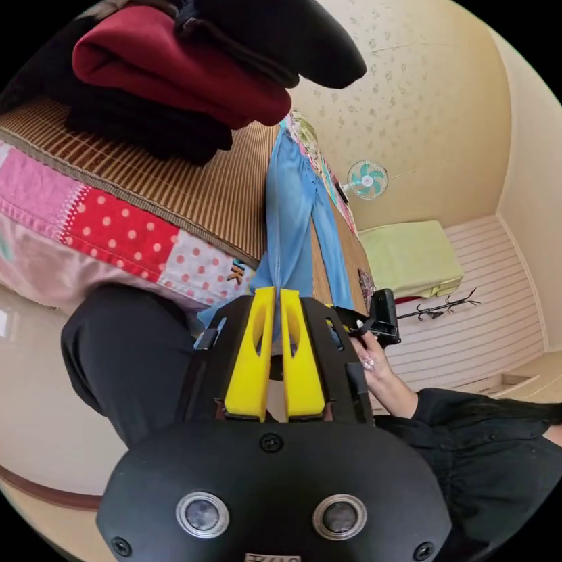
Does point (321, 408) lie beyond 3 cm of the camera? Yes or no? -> Yes.
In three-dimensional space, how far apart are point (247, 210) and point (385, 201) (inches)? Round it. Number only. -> 84
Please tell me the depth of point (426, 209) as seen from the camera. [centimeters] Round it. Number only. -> 189
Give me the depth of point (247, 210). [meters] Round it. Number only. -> 0.32
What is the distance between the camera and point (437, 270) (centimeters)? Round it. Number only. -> 173
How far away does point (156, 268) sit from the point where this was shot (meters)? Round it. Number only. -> 0.19
